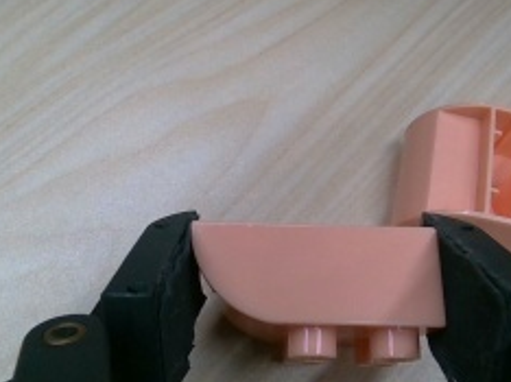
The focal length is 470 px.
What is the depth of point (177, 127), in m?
0.137
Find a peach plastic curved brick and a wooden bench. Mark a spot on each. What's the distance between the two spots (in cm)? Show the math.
Peach plastic curved brick: at (319, 278), depth ≈ 7.9 cm
Wooden bench: at (25, 97), depth ≈ 13.9 cm
Gap across the image ≈ 9.3 cm
Depth gap = 13.9 − 7.9 = 6.0 cm
Distance = √(gap across the image² + depth gap²) = √(9.3² + 6.0²) = 11.1 cm
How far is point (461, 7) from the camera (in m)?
0.160
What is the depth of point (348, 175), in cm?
13.4
